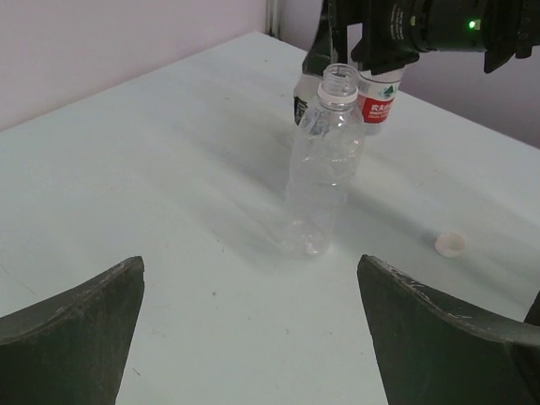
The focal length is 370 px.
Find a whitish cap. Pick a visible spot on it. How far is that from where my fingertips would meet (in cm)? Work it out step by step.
Where the fingertips would meet: pixel (250, 267), depth: about 14.9 cm
Whitish cap: pixel (449, 245), depth: about 42.4 cm
Ahead = object depth - fingertip depth = 42.4 - 14.9 = 27.5 cm
Right of the fingertips: about 22.8 cm
Down from the fingertips: about 0.7 cm
Total distance = sqrt(ahead^2 + right^2 + down^2) = sqrt(27.5^2 + 22.8^2 + 0.7^2) = 35.7 cm
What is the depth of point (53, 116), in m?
0.596
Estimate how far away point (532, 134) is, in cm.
61.9
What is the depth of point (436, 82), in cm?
68.2
